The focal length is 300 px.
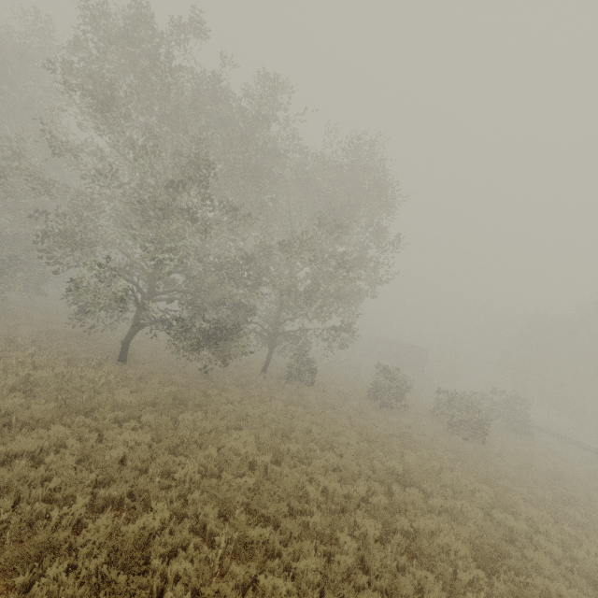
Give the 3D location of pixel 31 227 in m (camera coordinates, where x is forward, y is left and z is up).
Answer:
(21.86, 19.57, 5.23)

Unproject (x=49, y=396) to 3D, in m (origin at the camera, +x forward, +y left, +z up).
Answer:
(10.09, 8.43, -3.29)

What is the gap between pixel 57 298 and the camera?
3403 centimetres

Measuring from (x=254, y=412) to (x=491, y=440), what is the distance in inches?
615

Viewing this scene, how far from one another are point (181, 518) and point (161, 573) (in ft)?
5.42

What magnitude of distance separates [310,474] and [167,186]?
35.8ft

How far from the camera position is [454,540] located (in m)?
7.36

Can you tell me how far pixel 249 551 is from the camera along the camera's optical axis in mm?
6090

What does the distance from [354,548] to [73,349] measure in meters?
17.0

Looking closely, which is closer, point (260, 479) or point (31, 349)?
point (260, 479)

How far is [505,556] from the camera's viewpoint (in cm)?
808

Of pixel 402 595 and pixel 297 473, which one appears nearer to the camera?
pixel 402 595

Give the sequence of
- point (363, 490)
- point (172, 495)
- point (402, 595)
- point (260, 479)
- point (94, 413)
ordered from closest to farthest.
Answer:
point (402, 595), point (172, 495), point (260, 479), point (363, 490), point (94, 413)

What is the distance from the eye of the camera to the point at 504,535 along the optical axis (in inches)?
354

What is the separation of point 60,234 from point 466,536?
17.7 m

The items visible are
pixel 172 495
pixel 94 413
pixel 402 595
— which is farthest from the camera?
pixel 94 413

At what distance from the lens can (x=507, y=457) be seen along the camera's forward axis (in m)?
17.0

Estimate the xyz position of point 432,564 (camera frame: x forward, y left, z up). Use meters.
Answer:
(7.23, -3.22, -6.42)

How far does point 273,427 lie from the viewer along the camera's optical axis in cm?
1234

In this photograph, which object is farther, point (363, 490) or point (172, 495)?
point (363, 490)

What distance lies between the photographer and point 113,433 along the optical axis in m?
9.23

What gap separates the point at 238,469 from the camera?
27.9ft
